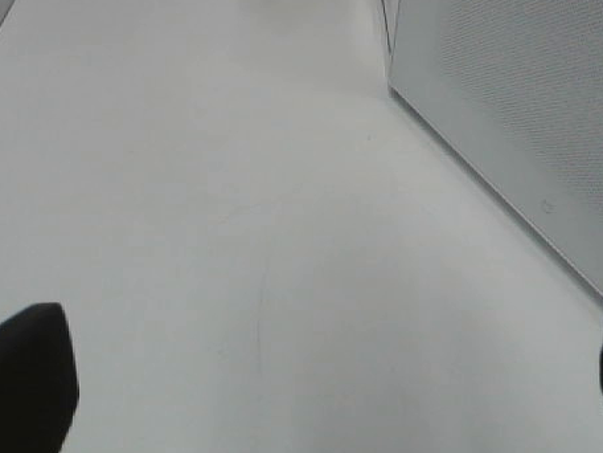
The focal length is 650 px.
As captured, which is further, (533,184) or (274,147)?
(274,147)

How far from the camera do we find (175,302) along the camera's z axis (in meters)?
0.421

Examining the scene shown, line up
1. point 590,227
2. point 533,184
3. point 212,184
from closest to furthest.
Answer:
1. point 590,227
2. point 533,184
3. point 212,184

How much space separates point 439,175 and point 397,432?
0.646 ft

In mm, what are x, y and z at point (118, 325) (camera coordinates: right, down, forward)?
(-111, 59, 412)

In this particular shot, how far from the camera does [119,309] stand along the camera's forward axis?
419 millimetres

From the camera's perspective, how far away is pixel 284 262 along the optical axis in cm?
43.9

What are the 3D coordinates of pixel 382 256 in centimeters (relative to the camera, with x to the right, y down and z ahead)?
(5.5, 2.0, 44.2)

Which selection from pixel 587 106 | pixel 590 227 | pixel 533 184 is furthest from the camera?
pixel 533 184

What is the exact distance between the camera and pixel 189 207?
46.8 cm

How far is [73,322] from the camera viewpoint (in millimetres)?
413

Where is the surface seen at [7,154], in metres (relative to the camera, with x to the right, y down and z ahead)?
(-0.220, -0.055, 0.500)

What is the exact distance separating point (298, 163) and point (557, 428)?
0.248 metres

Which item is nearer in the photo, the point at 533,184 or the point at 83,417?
the point at 83,417

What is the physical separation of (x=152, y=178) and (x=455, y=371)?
252 millimetres

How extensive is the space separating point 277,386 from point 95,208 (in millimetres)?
185

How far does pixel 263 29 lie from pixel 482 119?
0.247m

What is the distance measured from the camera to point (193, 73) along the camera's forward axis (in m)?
0.559

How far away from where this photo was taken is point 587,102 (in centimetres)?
35.3

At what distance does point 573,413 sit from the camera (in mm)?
376

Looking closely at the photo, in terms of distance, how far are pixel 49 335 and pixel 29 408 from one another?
12 mm

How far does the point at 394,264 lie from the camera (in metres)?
0.438

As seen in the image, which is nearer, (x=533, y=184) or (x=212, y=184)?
(x=533, y=184)
